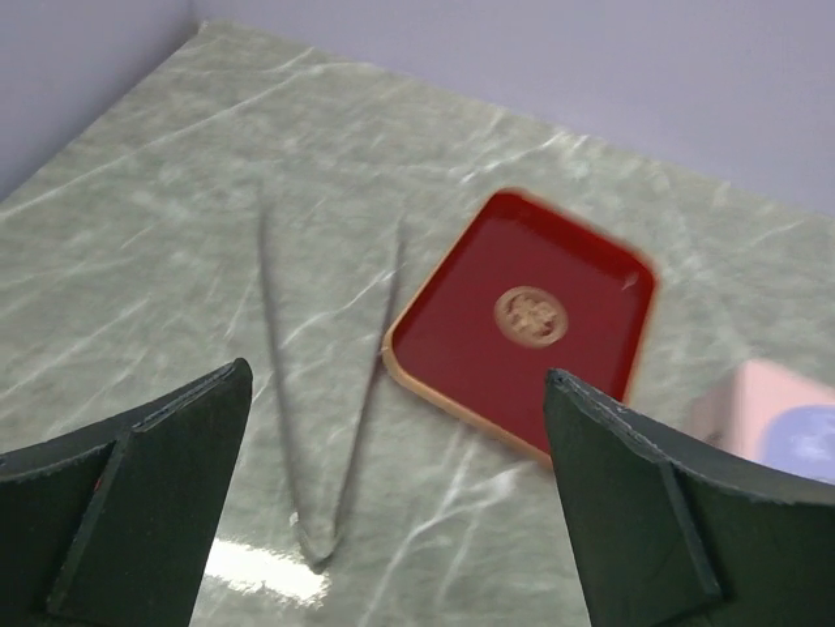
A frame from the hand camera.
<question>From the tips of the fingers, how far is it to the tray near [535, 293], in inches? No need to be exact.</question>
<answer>roughly 12 in</answer>
